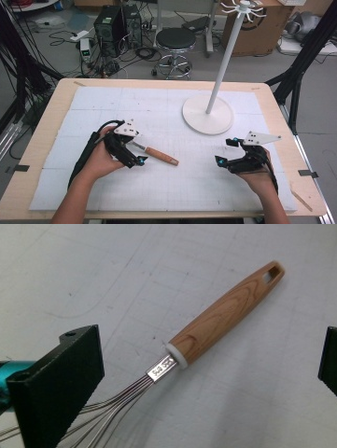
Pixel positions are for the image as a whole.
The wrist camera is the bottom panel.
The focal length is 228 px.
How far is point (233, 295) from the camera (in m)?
0.169
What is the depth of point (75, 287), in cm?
19.7
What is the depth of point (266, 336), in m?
0.175
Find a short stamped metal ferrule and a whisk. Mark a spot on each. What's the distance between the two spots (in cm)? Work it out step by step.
Short stamped metal ferrule: pixel (162, 368), depth: about 15.6 cm
Whisk: pixel (186, 354), depth: about 14.7 cm
Offset in the image plane: about 2.0 cm
Depth offset = 15.6 - 14.7 = 0.9 cm
Total distance = sqrt(offset in the image plane^2 + depth offset^2) = sqrt(2.0^2 + 0.9^2) = 2.2 cm
